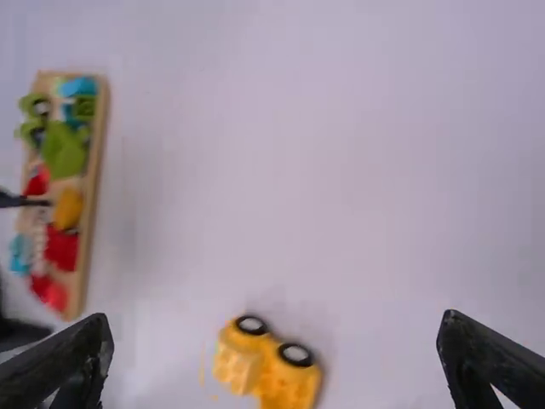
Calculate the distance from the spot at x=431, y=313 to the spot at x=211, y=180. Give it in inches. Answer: ~8.6 inches
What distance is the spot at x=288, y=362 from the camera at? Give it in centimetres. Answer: ~25.9 centimetres
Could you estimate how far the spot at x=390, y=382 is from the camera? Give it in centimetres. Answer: ~22.8 centimetres
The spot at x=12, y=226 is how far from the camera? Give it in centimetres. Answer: ~56.0 centimetres
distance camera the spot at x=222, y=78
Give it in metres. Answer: ~0.318 metres
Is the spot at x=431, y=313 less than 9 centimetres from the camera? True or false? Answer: false
